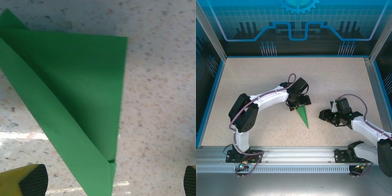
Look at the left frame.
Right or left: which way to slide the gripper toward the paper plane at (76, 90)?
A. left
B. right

A.

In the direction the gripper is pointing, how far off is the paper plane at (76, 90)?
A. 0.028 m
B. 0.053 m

B.

